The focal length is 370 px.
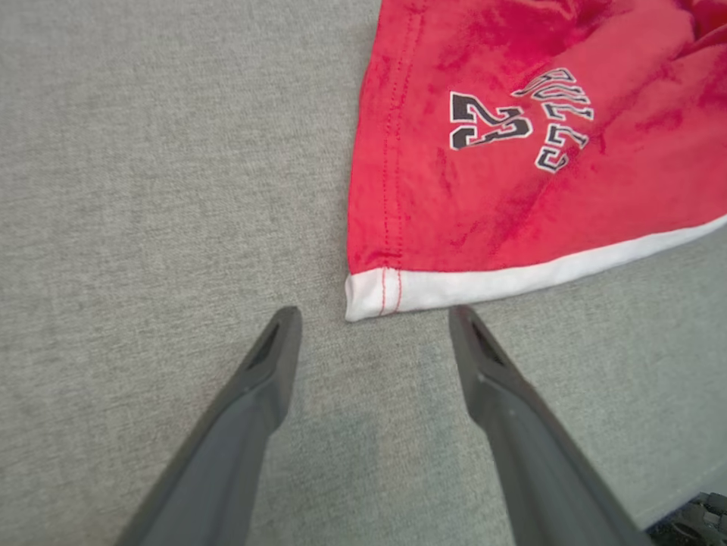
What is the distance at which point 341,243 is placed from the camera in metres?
0.14

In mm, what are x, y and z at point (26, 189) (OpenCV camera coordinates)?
(-111, -27, 126)

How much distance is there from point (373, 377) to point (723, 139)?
0.22 m

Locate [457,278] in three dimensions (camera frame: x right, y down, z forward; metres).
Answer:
(0.035, 0.002, 0.135)

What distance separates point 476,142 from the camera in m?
0.15

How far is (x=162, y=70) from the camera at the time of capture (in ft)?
0.50

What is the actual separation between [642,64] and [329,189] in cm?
16.8

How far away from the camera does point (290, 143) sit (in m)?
0.15

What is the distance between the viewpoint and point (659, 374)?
0.16m

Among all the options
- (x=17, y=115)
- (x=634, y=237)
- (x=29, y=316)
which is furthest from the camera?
(x=634, y=237)

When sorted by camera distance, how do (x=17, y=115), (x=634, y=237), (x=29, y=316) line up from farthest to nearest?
(x=634, y=237), (x=17, y=115), (x=29, y=316)

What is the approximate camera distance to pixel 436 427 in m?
0.13

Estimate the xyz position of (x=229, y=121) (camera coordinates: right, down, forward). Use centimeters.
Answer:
(-5.2, -5.9, 14.9)

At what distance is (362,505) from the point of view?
118 mm

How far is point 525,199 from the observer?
0.14 m

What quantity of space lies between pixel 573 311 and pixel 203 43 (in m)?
0.20

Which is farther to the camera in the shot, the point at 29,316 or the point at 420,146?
the point at 420,146

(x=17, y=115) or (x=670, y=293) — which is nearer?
(x=17, y=115)

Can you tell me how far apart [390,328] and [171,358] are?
7.3 centimetres

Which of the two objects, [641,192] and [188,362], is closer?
[188,362]

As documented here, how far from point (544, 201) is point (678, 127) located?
0.10 metres

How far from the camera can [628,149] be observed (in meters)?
0.17

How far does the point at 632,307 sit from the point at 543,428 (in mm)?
141
